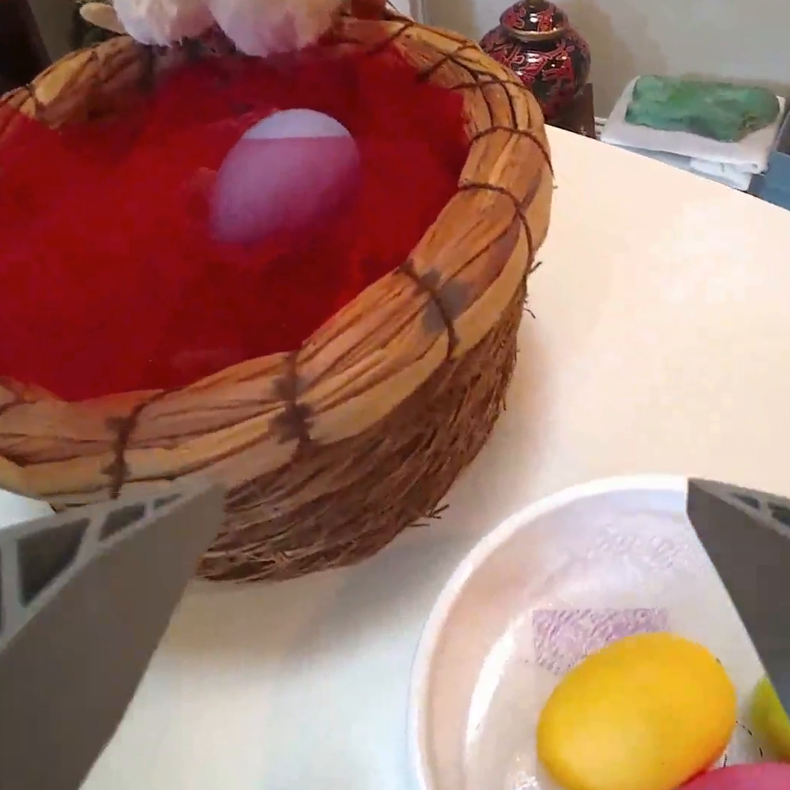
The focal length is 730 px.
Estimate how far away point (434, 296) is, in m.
0.18
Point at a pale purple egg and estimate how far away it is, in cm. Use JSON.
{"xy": [286, 175], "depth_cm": 20.7}
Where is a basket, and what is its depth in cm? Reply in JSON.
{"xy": [332, 443], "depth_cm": 18.0}
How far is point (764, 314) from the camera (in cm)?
34.2
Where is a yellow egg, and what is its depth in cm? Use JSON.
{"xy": [638, 716], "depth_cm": 17.7}
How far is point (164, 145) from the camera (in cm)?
27.5
